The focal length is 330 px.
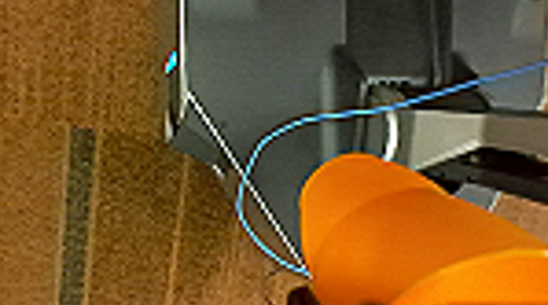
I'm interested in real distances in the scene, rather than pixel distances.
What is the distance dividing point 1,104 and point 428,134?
2.251 ft

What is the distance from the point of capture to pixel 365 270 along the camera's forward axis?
11.9 centimetres

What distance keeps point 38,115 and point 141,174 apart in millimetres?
211

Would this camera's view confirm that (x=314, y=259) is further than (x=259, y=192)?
No

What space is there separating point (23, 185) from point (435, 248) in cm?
72.6

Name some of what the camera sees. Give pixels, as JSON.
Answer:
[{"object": "blue cable", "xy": [321, 119]}]

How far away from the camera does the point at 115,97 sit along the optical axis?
2.079 feet

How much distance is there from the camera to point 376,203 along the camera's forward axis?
146 mm

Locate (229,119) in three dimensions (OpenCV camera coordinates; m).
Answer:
(-0.054, -0.040, 0.405)

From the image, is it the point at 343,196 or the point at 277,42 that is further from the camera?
the point at 277,42

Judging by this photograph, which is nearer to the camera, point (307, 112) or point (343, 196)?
point (343, 196)

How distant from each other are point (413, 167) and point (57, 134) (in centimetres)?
61.3

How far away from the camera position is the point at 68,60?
0.599m

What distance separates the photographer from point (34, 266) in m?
0.641

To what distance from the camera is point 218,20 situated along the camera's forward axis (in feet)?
1.315

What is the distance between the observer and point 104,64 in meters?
0.618

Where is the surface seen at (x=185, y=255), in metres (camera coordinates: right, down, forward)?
(-0.198, 0.231, 0.737)

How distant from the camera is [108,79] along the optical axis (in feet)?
2.048
